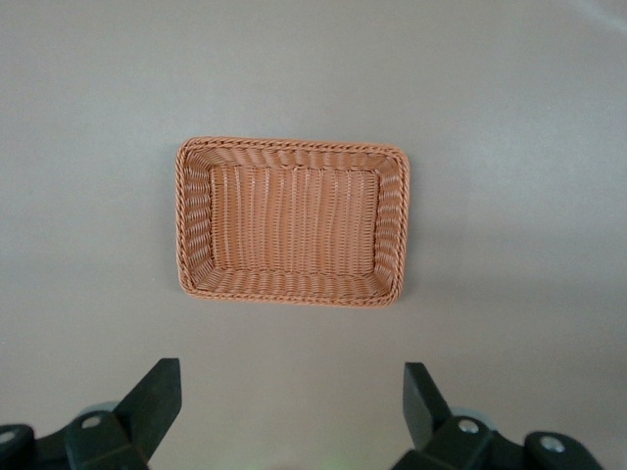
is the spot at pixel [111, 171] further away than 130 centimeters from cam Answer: No.
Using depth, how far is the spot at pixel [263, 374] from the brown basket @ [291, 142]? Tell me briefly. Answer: About 40.3 centimeters apart.
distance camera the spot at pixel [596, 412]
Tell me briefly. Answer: The spot at pixel [596, 412] sits about 67.3 centimeters away.
